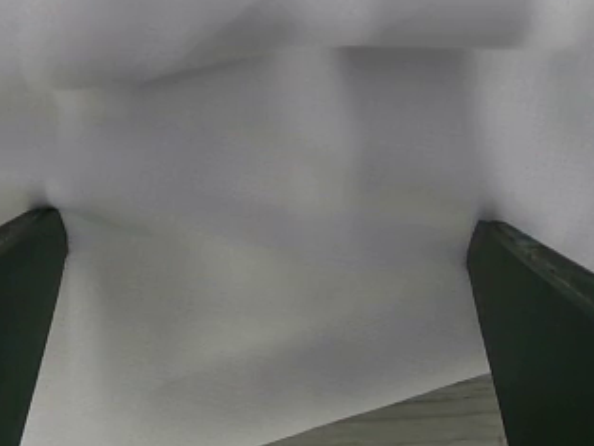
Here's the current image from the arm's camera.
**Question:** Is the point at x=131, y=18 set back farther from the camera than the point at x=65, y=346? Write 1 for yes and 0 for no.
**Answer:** 0

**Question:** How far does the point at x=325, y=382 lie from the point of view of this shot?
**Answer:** 165 millimeters

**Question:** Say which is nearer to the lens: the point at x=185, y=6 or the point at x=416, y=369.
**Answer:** The point at x=185, y=6

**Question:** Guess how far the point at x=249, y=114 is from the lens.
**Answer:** 145 millimeters

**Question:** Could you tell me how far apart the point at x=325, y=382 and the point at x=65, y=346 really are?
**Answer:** 56 millimeters

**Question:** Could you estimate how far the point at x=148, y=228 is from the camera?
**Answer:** 152 millimeters

